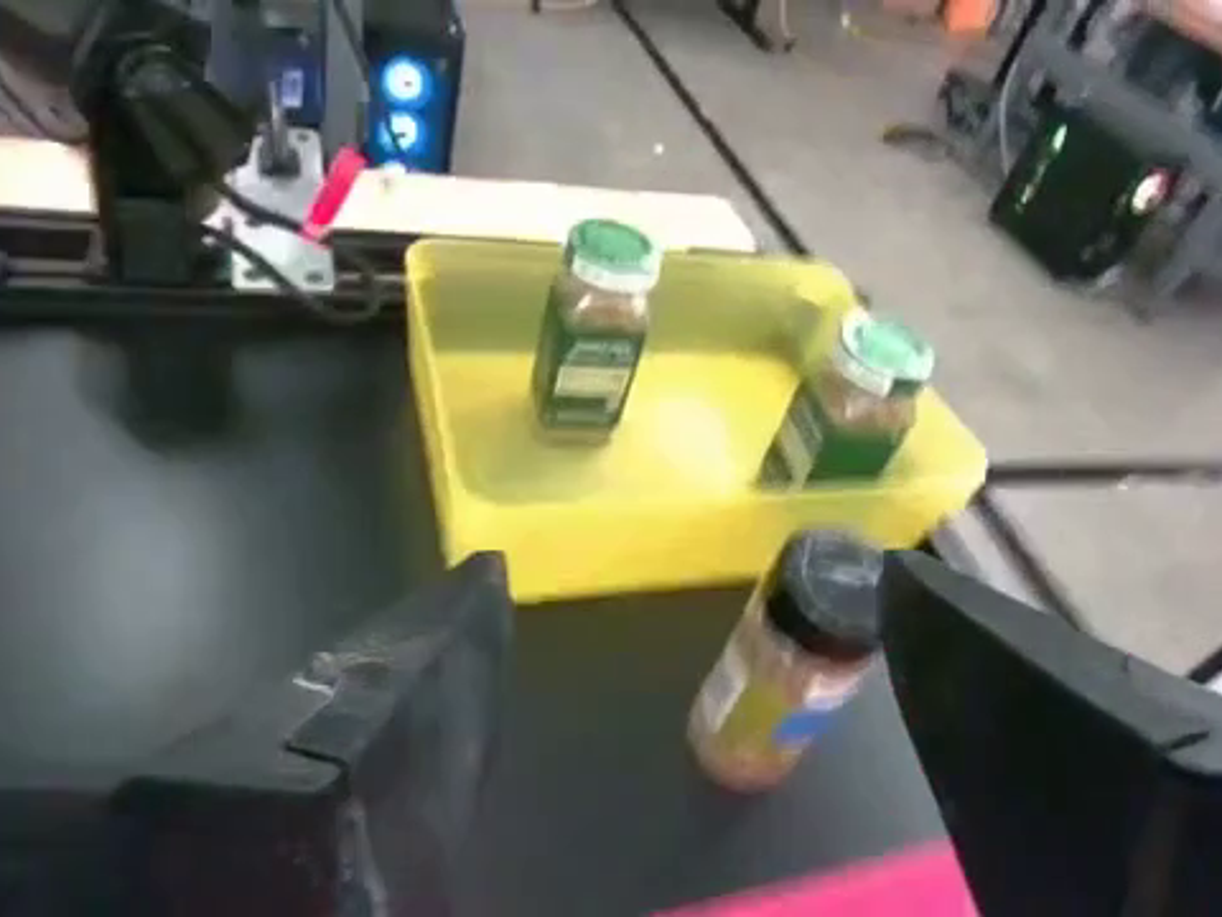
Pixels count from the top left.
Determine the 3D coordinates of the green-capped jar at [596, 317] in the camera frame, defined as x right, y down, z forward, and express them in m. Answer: (-0.017, -0.060, 0.375)
